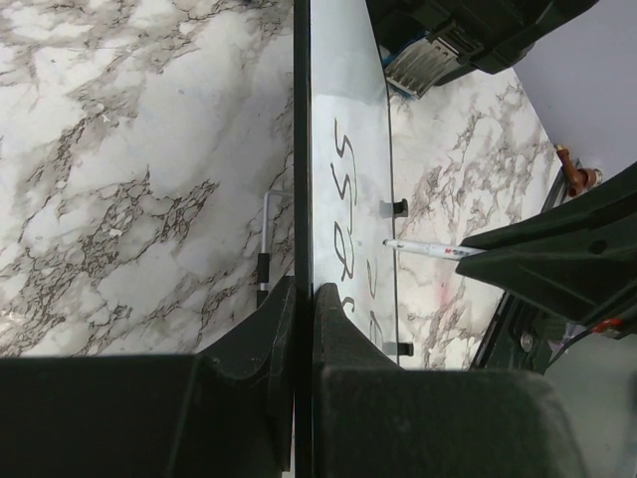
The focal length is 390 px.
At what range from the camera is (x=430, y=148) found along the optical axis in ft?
1.648

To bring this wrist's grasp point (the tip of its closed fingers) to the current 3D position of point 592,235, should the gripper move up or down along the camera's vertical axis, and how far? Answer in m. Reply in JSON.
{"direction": "up", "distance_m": 0.023}

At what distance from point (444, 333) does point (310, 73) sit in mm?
408

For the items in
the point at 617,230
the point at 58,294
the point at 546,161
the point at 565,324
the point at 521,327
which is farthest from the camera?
the point at 546,161

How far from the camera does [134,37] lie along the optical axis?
1.009 ft

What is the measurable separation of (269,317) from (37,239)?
9.23 inches

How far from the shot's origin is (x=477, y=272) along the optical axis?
0.793ft

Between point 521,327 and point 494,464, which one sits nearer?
point 494,464

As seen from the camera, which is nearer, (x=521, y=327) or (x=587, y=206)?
(x=587, y=206)

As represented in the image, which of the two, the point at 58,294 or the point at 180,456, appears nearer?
the point at 180,456

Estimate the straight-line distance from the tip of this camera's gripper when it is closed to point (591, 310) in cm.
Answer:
17.4

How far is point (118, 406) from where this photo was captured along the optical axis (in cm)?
3.2

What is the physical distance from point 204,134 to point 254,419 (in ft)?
1.031

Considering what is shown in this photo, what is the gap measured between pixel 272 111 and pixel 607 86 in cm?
58.9

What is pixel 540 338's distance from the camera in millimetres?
592

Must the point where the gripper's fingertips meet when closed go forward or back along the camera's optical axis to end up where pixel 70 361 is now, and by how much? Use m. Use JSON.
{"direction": "back", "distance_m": 0.114}

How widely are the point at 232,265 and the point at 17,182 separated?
15.9 cm

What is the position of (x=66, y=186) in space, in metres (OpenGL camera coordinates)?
(-0.179, 0.040, -0.270)

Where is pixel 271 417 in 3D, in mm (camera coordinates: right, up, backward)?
(-7, -25, -55)

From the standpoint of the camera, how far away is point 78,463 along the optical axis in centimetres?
2.9

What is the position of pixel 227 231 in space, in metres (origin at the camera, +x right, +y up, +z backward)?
(-0.080, 0.010, -0.334)

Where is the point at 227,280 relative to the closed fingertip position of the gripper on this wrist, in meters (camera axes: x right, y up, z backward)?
(-0.073, -0.012, -0.180)

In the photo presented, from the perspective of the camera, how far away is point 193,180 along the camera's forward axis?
322mm

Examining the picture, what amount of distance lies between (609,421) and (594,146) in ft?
1.658

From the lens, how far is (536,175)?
65.7cm

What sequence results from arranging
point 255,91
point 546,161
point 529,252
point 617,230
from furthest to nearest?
1. point 546,161
2. point 255,91
3. point 529,252
4. point 617,230

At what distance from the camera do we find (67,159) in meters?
0.272
